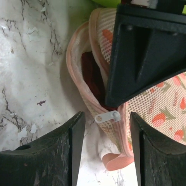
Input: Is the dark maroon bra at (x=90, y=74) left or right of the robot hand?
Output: left
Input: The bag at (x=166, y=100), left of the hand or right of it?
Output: right
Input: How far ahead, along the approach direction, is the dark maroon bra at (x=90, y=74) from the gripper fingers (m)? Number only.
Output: 0.034
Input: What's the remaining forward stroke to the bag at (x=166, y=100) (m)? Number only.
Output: 0.051
